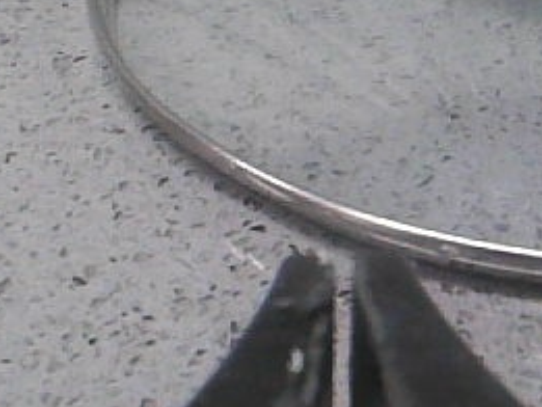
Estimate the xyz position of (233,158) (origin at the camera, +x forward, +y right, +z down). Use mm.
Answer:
(208, -8, -9)

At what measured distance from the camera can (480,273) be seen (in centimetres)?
18.7

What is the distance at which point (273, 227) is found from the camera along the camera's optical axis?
0.20m

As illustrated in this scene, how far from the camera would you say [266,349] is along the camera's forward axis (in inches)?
3.56

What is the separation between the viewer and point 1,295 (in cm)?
18.9

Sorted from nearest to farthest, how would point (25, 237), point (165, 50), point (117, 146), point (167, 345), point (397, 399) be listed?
point (397, 399)
point (167, 345)
point (25, 237)
point (117, 146)
point (165, 50)

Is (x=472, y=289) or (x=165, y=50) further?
(x=165, y=50)

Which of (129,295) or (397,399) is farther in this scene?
(129,295)

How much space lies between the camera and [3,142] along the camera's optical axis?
0.22 m

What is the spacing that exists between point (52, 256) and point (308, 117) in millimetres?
64

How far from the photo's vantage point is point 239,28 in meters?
0.26

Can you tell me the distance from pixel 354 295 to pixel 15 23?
0.18m

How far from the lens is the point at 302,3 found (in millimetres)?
263

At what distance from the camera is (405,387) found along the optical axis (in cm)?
8.3

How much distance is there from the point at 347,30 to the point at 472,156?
0.188ft

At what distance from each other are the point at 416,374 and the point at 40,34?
19.4 centimetres

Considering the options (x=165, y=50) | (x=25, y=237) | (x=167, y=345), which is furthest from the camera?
(x=165, y=50)

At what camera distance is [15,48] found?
0.25m

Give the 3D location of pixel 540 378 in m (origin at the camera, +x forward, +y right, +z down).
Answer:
(0.169, 0.044, 0.028)

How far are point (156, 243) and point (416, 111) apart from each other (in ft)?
0.22

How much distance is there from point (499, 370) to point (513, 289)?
0.02 meters

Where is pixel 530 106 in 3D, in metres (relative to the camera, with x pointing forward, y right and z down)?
(0.224, 0.058, -0.021)

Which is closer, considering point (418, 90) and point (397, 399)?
point (397, 399)
